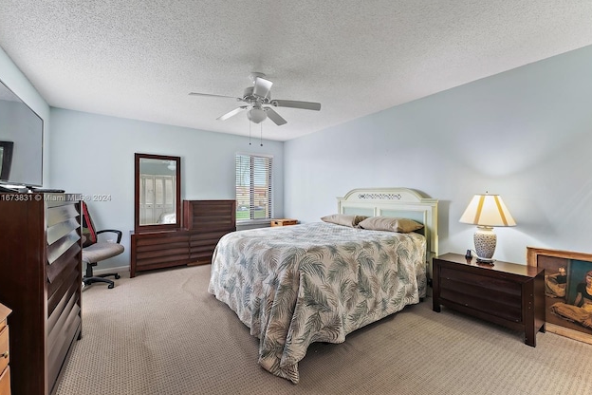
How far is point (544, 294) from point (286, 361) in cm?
253

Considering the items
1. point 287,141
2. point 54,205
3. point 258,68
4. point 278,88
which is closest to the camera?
point 54,205

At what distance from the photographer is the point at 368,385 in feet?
5.63

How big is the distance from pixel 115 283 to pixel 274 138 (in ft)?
13.1

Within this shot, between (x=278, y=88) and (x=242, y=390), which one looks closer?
(x=242, y=390)

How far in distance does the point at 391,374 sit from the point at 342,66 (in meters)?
2.70

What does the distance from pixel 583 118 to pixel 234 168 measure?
196 inches

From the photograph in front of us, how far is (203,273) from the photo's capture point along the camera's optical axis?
4126 mm

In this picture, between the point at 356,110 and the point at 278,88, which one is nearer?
the point at 278,88

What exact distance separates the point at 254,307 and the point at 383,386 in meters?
1.12

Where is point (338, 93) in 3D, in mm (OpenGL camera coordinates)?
(538, 1331, -3311)

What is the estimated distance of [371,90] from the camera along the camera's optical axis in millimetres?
3220

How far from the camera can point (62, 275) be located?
1759 millimetres

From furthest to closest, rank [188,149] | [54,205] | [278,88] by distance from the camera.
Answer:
[188,149] > [278,88] > [54,205]

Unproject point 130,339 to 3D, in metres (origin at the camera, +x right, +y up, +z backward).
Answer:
(-1.44, -1.24, -2.22)

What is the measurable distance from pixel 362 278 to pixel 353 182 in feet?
7.68

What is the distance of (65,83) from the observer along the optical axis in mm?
2948

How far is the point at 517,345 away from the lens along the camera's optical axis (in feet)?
7.20

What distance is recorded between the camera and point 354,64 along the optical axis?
2551 millimetres

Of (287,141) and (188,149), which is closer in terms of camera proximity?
(188,149)

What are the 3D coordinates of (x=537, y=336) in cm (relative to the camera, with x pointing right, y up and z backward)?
(217, -125, -234)

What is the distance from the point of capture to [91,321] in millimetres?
2533

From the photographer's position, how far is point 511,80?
2.72 meters
